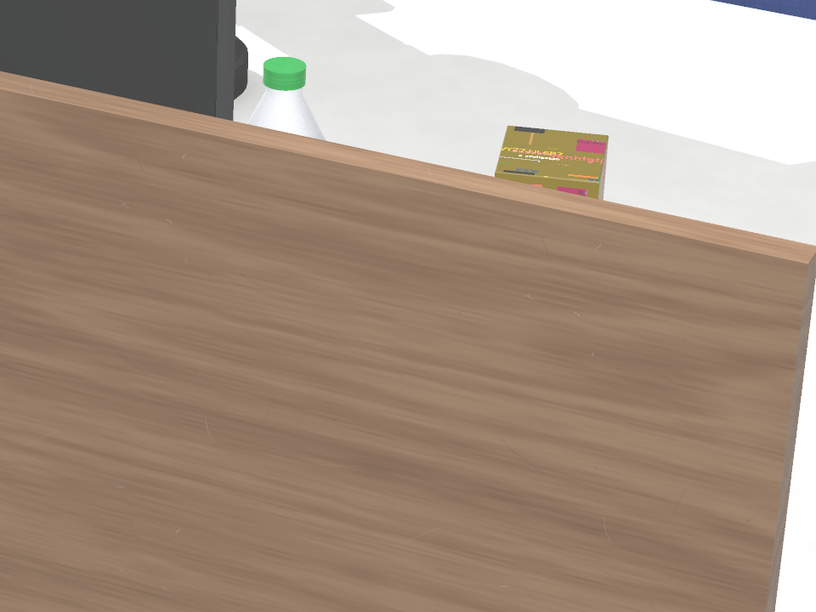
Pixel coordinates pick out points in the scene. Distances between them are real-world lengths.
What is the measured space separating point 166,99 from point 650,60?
0.704 m

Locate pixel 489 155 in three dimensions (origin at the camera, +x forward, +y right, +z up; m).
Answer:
(2.504, 0.066, 0.123)

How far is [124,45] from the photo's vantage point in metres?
2.115

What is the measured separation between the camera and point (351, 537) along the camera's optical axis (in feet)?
5.104

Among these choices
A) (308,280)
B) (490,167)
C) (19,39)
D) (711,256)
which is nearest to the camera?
(711,256)

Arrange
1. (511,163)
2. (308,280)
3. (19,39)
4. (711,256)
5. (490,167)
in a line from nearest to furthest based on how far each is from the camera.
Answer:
(711,256)
(308,280)
(511,163)
(19,39)
(490,167)

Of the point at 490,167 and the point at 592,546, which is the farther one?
the point at 490,167

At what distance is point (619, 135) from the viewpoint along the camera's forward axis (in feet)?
8.372

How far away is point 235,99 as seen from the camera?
257.2 centimetres

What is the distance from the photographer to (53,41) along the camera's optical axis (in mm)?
2152

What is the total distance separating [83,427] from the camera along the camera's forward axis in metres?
1.593

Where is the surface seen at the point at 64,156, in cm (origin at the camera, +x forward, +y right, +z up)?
(152.7, -17.1, 7.4)

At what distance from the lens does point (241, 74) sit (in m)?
2.572

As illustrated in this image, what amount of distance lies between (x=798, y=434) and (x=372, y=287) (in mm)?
694

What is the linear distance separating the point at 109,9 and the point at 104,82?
2.18 inches

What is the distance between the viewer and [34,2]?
84.58 inches

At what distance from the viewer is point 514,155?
200.5 cm

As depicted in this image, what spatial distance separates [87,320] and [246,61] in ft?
3.413

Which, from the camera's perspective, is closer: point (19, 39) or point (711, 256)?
point (711, 256)

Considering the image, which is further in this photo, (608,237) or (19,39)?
(19,39)

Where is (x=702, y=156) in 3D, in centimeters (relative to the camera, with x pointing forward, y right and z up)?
(252.2, 24.2, 12.3)

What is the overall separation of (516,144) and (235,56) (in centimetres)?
60.1

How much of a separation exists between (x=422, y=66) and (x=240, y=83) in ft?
0.589
